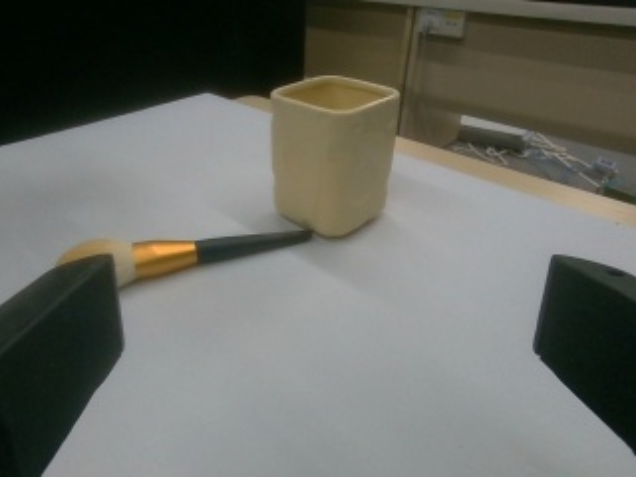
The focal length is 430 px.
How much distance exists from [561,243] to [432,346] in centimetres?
17.8

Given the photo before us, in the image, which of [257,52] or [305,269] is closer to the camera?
[305,269]

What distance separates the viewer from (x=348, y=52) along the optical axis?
1.821 metres

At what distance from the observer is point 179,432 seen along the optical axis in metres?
0.215

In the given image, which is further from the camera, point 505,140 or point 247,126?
point 505,140

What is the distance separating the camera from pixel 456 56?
1575 mm

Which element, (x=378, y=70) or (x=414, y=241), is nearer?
(x=414, y=241)

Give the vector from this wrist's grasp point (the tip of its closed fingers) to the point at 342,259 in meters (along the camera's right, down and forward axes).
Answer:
(0.019, 0.010, 0.229)

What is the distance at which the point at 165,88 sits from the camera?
975 mm

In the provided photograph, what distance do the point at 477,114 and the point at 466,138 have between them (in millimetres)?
706

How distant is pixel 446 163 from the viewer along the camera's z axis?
0.544m

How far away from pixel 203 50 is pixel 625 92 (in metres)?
1.233

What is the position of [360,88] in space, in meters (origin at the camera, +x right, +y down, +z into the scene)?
(0.035, -0.127, 0.367)

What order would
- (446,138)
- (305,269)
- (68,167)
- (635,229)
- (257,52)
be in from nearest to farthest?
1. (305,269)
2. (635,229)
3. (68,167)
4. (257,52)
5. (446,138)

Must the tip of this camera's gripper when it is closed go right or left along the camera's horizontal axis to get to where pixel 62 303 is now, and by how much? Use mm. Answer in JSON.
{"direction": "left", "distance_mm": 42}

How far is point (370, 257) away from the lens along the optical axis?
0.347 meters

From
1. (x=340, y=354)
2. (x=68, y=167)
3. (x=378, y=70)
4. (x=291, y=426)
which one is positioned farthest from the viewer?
(x=378, y=70)

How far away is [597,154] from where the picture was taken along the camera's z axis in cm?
212.6

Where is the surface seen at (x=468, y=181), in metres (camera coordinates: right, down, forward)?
(0.156, -0.059, 0.464)

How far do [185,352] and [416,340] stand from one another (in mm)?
143

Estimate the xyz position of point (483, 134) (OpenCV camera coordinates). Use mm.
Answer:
(850, -538, 2288)

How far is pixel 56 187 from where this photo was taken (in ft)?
1.386

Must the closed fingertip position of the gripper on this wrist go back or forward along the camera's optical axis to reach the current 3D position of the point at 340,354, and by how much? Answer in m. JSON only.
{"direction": "forward", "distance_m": 0.150}

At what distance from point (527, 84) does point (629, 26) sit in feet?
0.947

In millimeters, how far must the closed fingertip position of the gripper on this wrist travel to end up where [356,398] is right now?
151

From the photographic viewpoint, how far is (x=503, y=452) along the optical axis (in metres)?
0.218

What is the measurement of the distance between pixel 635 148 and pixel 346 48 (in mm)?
1083
